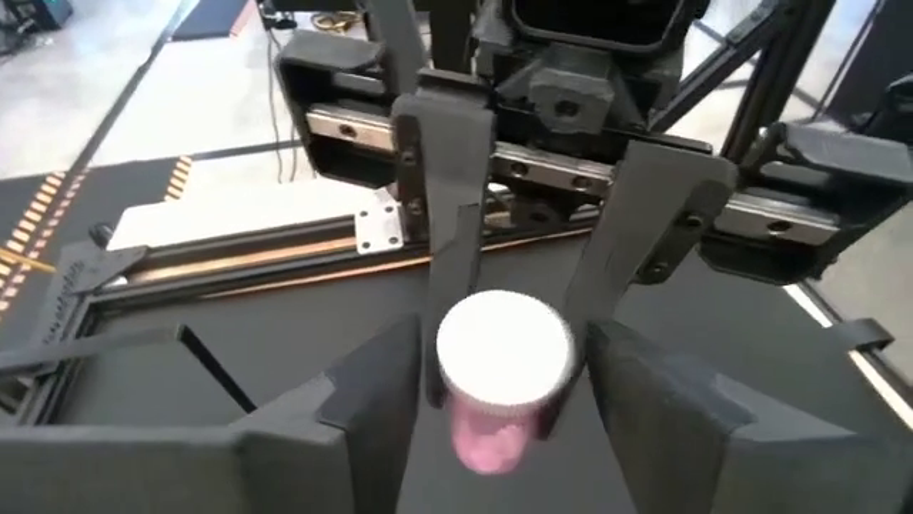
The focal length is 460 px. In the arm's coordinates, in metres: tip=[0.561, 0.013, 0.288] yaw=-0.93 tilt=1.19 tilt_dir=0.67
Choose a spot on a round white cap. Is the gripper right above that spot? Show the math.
Round white cap: pixel (502, 346)
Where the gripper would land: (502, 342)
Gap right in the picture ≈ 0.000 m
Gap up in the picture ≈ -0.010 m
Picture right, in the arm's axes = (cos(yaw), sin(yaw)) = (cos(-0.93), sin(-0.93)) = (0.598, -0.802)
Picture up, in the arm's axes = (-sin(yaw), cos(yaw)) = (0.802, 0.598)
Move = gap right · picture right + gap up · picture up = 0.000 · (0.598, -0.802) + (-0.010) · (0.802, 0.598) = (-0.008, -0.006) m
Goal = tip + move = (0.561, 0.013) + (-0.008, -0.006) = (0.553, 0.007) m
Length of the move = √((-0.008)² + (-0.006)²) = 0.010 m
Lined up (within 0.02 m)? 0.010 < 0.02, so yes
